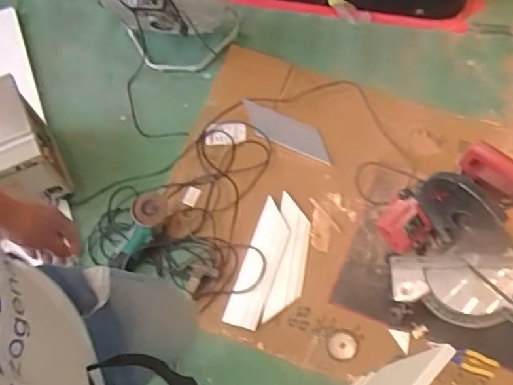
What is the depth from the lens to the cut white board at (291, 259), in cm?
160.2
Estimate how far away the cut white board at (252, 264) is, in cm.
158.9
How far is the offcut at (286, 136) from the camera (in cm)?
174.9
